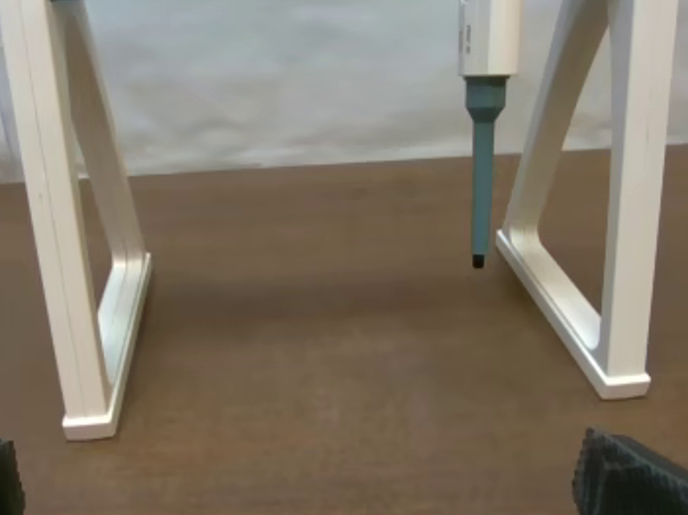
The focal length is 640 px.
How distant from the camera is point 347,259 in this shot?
48.7 cm

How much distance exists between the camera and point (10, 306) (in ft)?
1.42

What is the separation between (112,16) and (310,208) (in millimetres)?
245

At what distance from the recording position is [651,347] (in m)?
0.40

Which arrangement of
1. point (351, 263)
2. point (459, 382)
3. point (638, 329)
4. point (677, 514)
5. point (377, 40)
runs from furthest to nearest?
point (377, 40) → point (351, 263) → point (459, 382) → point (638, 329) → point (677, 514)

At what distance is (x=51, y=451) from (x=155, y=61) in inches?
14.84

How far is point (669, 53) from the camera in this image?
0.967 ft

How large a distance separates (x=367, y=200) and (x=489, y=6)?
0.31 metres

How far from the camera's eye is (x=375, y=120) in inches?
24.75

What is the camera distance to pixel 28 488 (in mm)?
305

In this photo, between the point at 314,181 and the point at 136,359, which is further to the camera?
the point at 314,181

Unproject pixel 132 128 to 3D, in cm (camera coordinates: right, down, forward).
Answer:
(-20.3, -12.4, 60.1)

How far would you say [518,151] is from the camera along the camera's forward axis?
65.8 cm

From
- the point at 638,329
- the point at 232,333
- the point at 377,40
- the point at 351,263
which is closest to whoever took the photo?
the point at 638,329

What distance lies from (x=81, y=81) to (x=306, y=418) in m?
0.22

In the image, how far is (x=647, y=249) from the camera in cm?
32.6

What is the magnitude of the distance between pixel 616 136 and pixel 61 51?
263 millimetres

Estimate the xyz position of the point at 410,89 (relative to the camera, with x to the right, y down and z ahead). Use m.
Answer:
(0.063, -0.162, 0.619)

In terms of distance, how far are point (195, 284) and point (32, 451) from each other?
0.17 m

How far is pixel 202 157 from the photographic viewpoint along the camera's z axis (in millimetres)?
623

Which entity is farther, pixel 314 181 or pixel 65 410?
pixel 314 181

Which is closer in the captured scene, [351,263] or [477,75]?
[477,75]

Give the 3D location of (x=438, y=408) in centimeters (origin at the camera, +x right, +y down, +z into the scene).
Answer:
(5.1, 8.2, 35.6)
